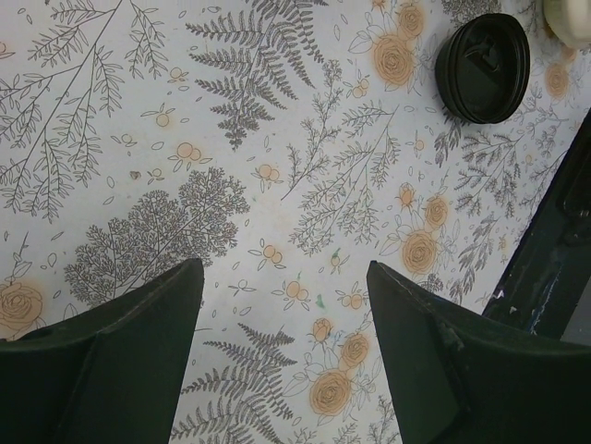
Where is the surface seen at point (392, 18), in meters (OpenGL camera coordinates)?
(0.090, 0.178, -0.309)

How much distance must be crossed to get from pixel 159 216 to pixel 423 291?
0.190m

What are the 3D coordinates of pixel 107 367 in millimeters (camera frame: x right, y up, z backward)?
(-37, -29, -73)

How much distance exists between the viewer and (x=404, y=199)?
324 mm

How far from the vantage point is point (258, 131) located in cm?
27.0

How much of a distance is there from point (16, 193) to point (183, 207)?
0.098 metres

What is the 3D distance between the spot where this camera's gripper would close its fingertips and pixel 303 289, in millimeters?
146

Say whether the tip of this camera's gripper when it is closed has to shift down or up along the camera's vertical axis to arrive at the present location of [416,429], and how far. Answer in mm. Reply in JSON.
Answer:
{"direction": "down", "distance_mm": 36}

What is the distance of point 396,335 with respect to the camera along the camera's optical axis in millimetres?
112

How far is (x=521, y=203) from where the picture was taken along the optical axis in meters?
0.383

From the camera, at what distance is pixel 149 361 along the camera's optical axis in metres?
0.094

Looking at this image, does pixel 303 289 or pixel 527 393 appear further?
pixel 303 289

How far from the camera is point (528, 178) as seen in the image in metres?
0.385

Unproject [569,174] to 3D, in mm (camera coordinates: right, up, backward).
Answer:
(323, 59, -412)

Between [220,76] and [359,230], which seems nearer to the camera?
[220,76]

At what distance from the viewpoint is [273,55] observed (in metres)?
0.271

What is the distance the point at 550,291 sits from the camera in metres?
0.410

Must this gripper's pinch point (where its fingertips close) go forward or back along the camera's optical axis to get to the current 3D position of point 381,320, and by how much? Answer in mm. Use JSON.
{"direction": "back", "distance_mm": 20}

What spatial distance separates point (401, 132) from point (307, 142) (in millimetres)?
93

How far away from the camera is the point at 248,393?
27.8 cm

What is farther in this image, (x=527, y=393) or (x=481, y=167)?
(x=481, y=167)

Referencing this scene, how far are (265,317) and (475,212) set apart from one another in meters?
0.233

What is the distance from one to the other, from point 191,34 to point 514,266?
0.385 meters

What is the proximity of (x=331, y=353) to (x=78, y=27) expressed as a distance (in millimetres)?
297

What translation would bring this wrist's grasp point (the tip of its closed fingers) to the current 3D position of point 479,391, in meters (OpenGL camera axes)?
(0.036, -0.012, 0.085)

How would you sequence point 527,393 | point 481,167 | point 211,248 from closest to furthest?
point 527,393
point 211,248
point 481,167

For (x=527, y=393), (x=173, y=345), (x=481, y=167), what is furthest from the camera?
(x=481, y=167)
